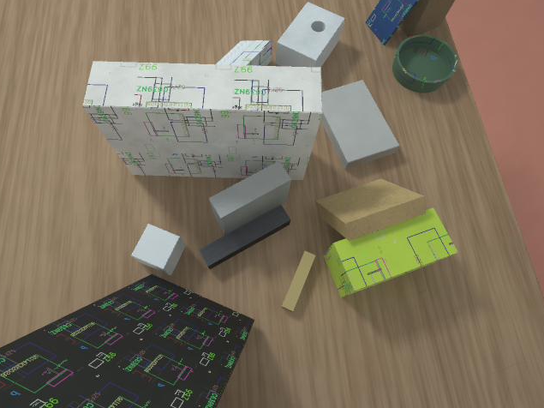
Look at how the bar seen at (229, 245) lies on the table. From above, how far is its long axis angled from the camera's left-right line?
Approx. 31°.
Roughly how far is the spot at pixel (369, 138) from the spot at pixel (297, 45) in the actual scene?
Approx. 15 centimeters.
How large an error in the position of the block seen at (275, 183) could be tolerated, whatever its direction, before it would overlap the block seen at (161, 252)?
Approx. 4 centimeters.
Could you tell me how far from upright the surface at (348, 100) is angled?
Approx. 90°.
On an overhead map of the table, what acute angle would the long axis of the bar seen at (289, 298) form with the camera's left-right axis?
Approx. 66°.
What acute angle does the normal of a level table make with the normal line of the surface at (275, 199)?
Approx. 90°.
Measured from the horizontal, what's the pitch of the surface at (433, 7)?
Approx. 90°.
